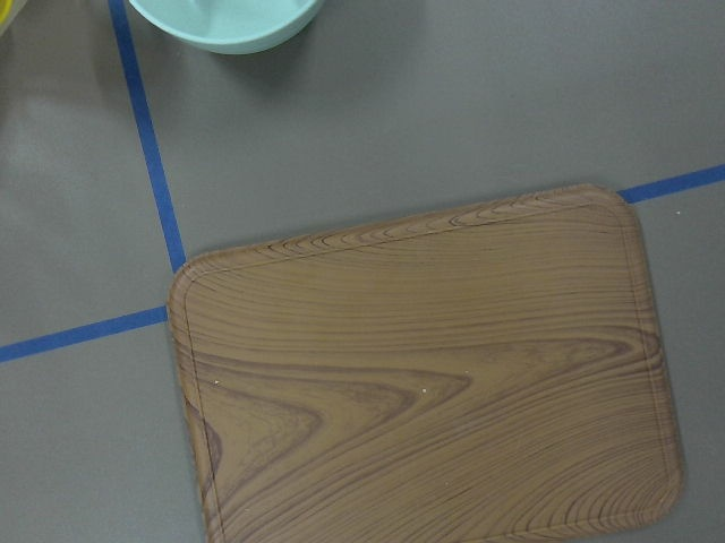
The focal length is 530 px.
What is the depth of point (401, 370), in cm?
32.6
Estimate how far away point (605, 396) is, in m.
0.32
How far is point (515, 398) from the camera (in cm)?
32.4
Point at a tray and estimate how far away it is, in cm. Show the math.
Position in the image: (446, 376)
Edge pixels: (189, 430), (660, 347)
Size in pixels = √((660 - 189)² + (430 - 347)²) = 478 px
Physical size ≈ 29.7 cm
Distance from the camera = focal length × physical size / size in pixels = 530 × 29.7 / 478 = 32.9 cm
